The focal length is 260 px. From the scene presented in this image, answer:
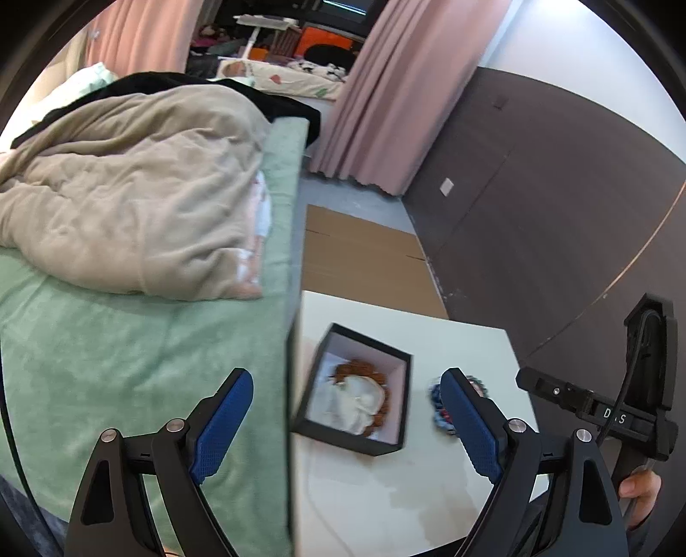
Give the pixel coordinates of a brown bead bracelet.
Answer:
(364, 371)

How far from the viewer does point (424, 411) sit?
32.0 cm

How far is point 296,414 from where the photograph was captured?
0.221 meters

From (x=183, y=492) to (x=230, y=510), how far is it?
20.7cm

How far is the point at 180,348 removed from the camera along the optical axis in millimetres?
255

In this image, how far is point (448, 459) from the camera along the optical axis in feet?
0.920

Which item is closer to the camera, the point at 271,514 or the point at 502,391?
the point at 271,514

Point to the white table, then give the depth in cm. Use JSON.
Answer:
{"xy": [428, 506], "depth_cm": 23.0}

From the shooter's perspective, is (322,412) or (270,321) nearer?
(322,412)

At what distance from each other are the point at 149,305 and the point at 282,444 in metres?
0.228

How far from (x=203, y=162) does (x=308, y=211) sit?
956 millimetres

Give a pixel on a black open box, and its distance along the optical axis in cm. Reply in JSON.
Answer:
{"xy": [388, 447], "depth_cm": 22.2}

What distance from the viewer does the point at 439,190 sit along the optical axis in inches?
54.01

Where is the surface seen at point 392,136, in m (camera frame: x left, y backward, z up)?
(-0.289, -1.377, 0.987)

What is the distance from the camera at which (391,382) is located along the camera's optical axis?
30.4cm

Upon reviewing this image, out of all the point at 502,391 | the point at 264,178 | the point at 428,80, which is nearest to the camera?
the point at 502,391

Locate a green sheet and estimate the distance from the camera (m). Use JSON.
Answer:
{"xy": [128, 365], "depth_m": 0.210}

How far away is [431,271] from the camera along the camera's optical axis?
1.354 metres

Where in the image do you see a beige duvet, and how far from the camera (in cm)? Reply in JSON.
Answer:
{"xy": [128, 202], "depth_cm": 25.9}

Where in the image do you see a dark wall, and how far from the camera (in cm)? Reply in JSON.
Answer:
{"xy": [557, 192], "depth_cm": 65.5}

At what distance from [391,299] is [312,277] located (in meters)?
0.345

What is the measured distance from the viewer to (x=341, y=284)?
1.057 metres

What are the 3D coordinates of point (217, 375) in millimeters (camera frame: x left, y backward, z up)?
(139, -255, -85)
